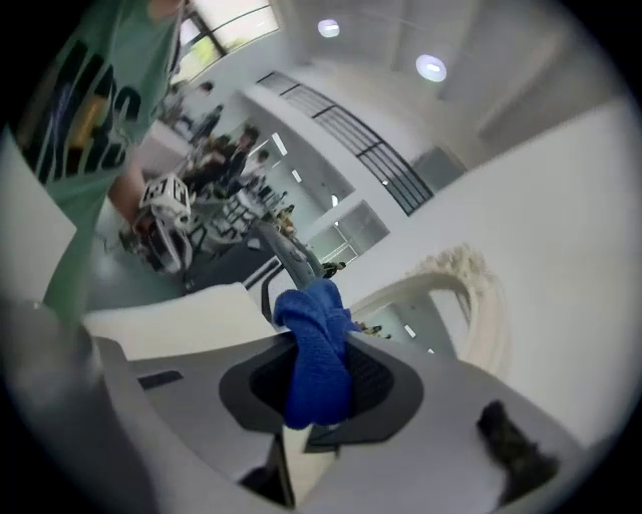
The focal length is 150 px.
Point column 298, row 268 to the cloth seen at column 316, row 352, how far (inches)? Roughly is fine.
~40 in.
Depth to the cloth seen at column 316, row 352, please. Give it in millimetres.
~83 mm.
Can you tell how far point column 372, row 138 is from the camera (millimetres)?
~2691 mm.
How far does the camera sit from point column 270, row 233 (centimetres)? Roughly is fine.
~115 cm.
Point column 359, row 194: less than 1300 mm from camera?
Nope.
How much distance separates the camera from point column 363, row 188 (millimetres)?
~2625 mm.
